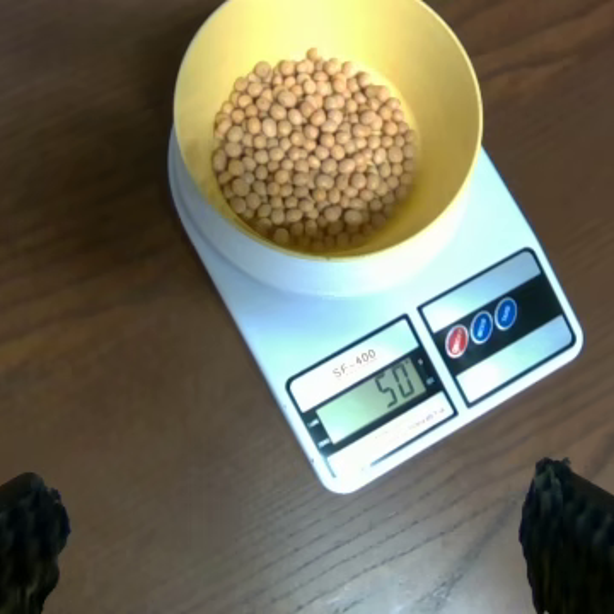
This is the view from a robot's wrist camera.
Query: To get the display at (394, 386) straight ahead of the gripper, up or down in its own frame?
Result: down
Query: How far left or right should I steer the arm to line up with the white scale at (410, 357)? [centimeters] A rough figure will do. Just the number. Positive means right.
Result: +6
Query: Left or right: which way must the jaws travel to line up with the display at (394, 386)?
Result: right
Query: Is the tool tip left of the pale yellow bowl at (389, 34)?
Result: yep
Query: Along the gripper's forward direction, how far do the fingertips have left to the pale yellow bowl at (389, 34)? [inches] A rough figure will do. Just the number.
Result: 8
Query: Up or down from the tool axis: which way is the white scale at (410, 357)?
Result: down
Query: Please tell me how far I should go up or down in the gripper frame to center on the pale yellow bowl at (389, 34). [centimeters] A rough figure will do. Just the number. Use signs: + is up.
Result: +7
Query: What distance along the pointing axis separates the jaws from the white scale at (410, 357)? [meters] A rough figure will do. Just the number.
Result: 0.16
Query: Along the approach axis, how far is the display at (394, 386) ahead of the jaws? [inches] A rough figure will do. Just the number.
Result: 6
